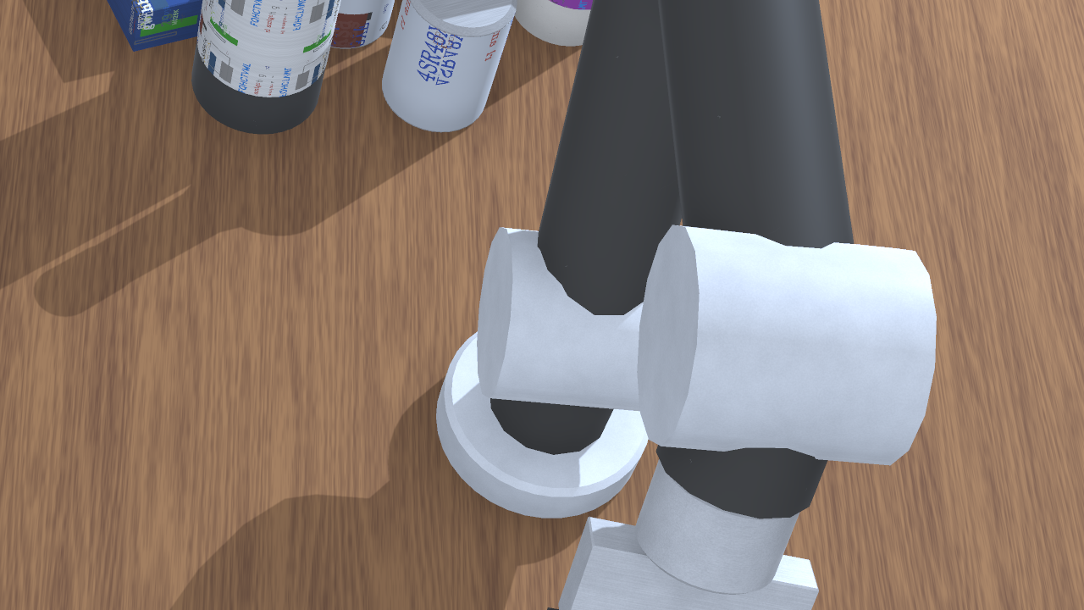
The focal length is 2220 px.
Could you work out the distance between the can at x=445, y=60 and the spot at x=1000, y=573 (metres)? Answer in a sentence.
From the can at x=445, y=60 to the spot at x=1000, y=573 it is 0.49 m.
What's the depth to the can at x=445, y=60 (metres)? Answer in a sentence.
The image puts the can at x=445, y=60 at a depth of 1.47 m.
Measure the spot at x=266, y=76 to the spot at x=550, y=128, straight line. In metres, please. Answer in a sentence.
A straight line from the spot at x=266, y=76 to the spot at x=550, y=128 would be 0.22 m long.
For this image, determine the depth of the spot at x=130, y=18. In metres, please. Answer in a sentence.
The spot at x=130, y=18 has a depth from the camera of 1.50 m.
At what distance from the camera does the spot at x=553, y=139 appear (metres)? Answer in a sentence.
The camera depth at the spot at x=553, y=139 is 1.56 m.
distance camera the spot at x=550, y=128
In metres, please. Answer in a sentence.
The distance between the lens and the spot at x=550, y=128 is 1.56 m.
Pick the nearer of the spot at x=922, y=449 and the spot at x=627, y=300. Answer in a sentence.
Comparing how far the spot at x=922, y=449 and the spot at x=627, y=300 are from the camera, the nearer is the spot at x=627, y=300.
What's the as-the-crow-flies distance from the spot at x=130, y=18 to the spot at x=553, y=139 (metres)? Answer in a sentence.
The Euclidean distance from the spot at x=130, y=18 to the spot at x=553, y=139 measures 0.30 m.
